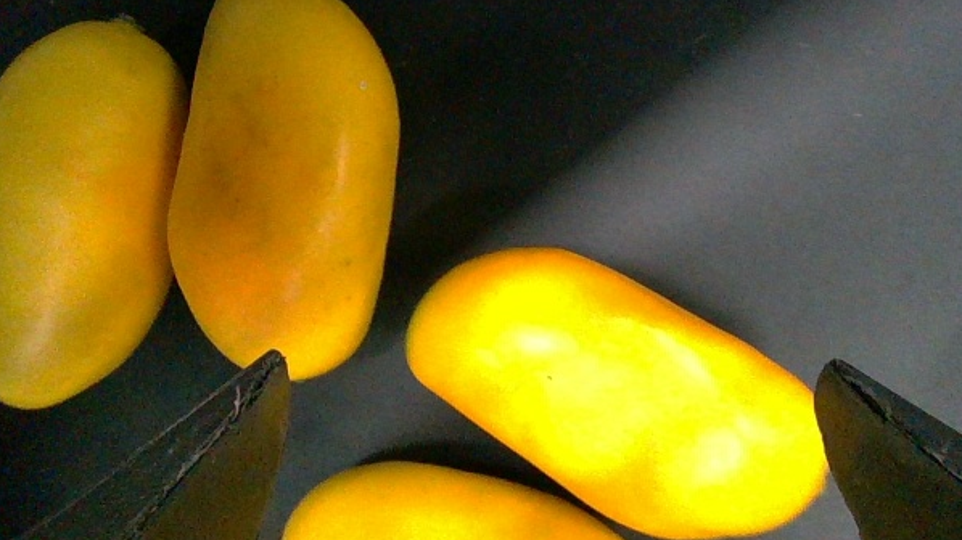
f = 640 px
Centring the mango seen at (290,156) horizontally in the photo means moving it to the right.
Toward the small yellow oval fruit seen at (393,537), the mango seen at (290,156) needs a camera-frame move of 2.6 centimetres right, 10.3 centimetres down and 0.6 centimetres forward.
